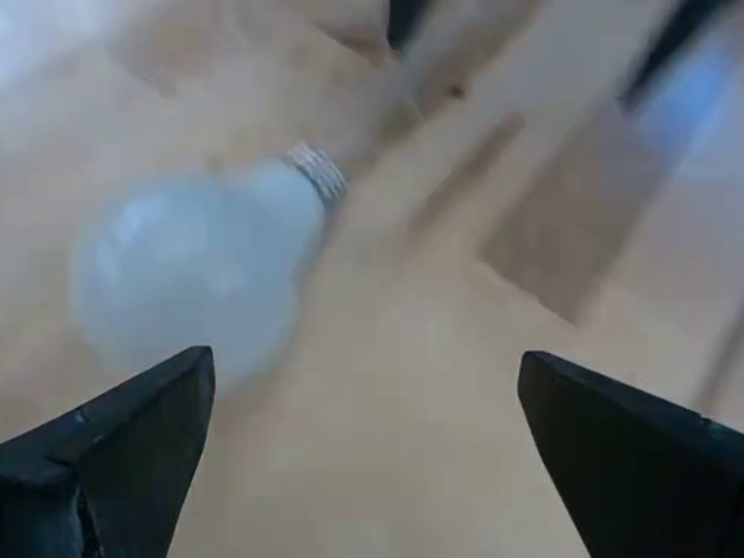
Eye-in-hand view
How much lateral travel brings the tool tip in line with the bulb near (194,254) in centimetres? No need to be exact. Tell me briefly.
Answer:
Best guess: 5 centimetres to the left.
How far must I push the gripper forward so the fingertips line up with the bulb near (194,254) in centimetres? No need to be exact. Tell me briefly.
Answer:
About 8 centimetres.
